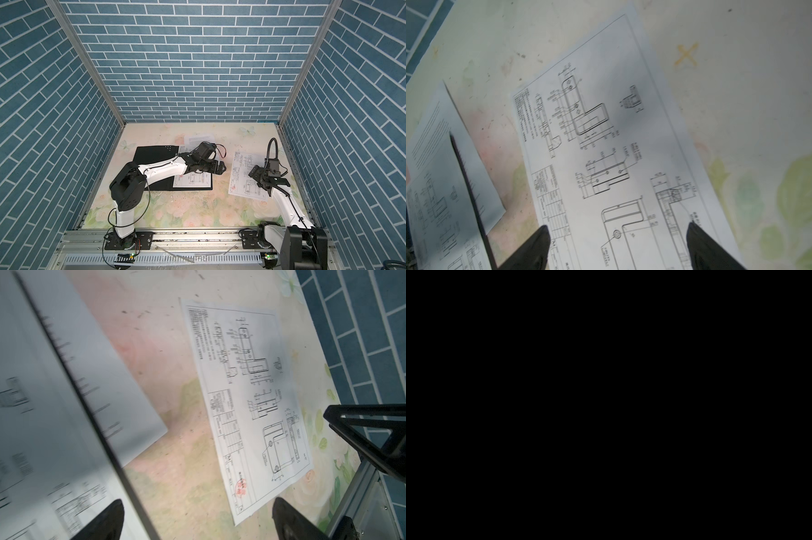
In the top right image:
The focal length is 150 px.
Input: how far left-right is the drawing sheet near (606, 154) relative to the hand
Output: 0.008 metres to the left
Input: If we only count the gripper's forward direction, how far is the drawing sheet near (606, 154) from the fingertips?
Output: 0.089 metres
